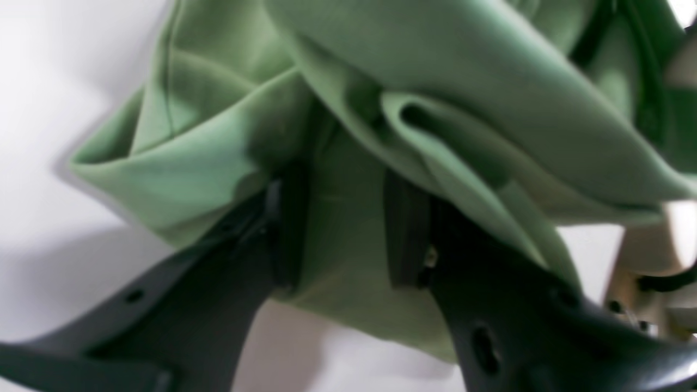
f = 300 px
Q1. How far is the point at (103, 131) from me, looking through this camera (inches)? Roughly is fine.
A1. Roughly 4 inches

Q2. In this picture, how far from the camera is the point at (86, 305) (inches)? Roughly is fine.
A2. Roughly 4 inches

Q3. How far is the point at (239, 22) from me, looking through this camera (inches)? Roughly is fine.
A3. Roughly 4 inches

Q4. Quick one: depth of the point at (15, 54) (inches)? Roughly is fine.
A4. Roughly 3 inches

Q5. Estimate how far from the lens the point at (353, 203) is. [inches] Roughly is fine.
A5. Roughly 5 inches

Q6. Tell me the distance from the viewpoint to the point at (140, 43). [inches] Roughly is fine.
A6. Roughly 4 inches

